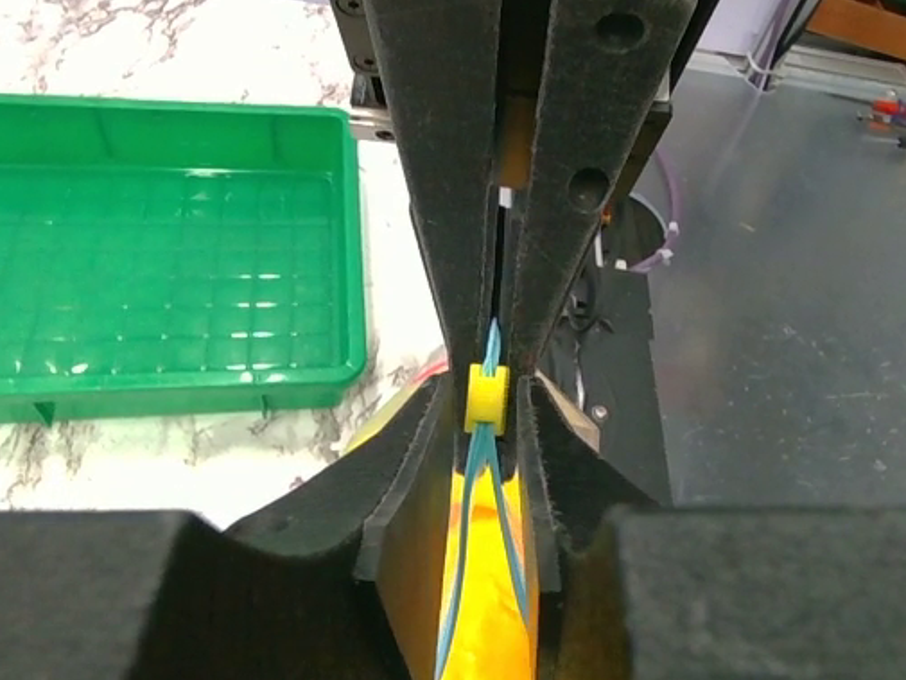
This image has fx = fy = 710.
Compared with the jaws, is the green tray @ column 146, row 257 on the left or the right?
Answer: left
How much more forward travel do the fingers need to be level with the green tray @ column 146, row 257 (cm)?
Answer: 27.1 cm
